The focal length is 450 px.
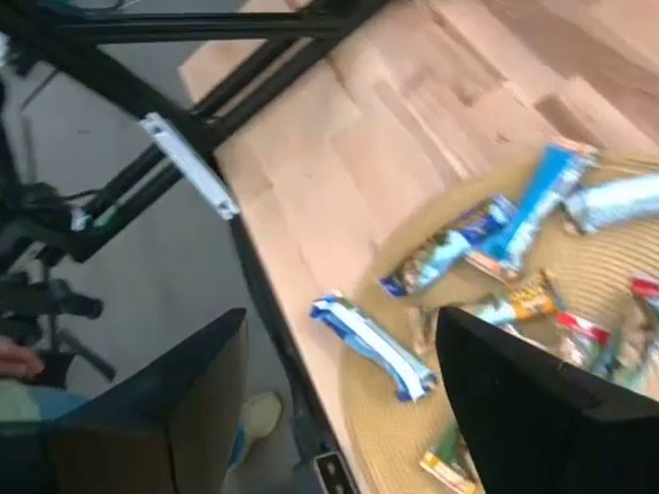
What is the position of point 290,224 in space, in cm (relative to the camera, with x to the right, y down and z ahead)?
(-4.6, -2.6, 51.1)

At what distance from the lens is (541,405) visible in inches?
2.65

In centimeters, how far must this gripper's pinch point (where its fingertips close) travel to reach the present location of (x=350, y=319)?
31.1

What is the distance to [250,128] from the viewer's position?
0.582 m

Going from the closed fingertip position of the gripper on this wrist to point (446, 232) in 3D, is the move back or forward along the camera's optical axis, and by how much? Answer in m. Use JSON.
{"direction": "forward", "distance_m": 0.293}

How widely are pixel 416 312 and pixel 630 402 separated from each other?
35.6 cm

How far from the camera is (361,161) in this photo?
0.490 metres

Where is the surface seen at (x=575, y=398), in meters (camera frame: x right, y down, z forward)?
(0.034, 0.021, 0.064)

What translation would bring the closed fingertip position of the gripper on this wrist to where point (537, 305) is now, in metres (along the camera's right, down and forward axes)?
(0.161, 0.028, 0.254)

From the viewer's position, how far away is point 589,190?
0.362 meters

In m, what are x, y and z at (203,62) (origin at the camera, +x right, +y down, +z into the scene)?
(-0.185, -0.271, 0.641)

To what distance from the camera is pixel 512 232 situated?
1.237ft

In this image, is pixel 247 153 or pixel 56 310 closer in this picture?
pixel 56 310

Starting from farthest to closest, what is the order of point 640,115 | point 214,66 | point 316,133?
point 214,66 → point 316,133 → point 640,115

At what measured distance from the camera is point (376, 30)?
529 millimetres

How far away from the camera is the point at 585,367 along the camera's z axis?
0.336 metres

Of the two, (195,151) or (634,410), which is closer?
(634,410)

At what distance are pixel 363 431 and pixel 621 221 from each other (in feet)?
0.910

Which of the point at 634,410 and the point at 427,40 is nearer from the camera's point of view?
the point at 634,410

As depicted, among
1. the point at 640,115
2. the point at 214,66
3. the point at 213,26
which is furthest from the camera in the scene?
the point at 214,66

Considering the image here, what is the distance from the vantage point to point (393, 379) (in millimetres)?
408

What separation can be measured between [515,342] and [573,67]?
420 millimetres

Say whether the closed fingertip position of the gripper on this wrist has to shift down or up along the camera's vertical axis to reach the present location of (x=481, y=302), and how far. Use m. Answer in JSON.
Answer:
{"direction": "down", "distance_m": 0.029}

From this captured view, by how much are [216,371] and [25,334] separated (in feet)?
1.700

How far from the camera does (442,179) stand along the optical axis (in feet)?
1.452

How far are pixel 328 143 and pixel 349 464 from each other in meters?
0.338

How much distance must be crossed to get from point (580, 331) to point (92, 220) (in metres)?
0.631
